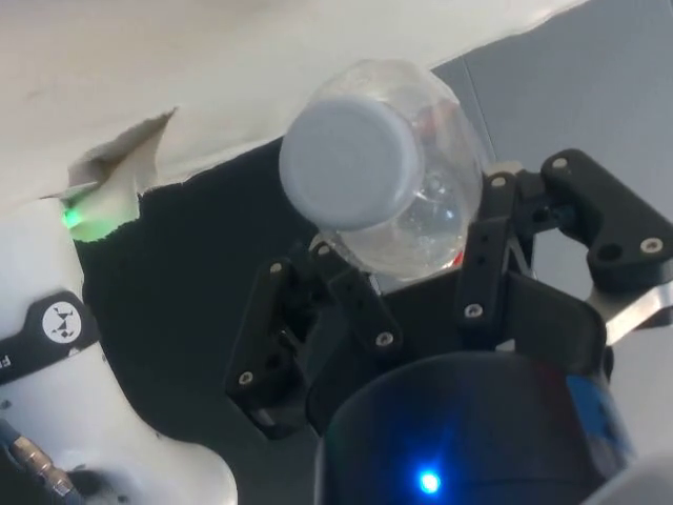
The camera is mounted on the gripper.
The spot at (77, 65) appears at a camera distance of 30.8 cm.
The camera's distance to the spot at (518, 94) comes out to 133.0 cm.
The 3D distance between the spot at (17, 164) and the spot at (518, 94) comes to 109.1 cm.
The spot at (628, 61) sits 121.7 cm from the camera.
From the viewpoint of this photo, the spot at (95, 261) is 119.0 cm away.
The estimated depth of the spot at (183, 319) from the camera is 117.8 cm.
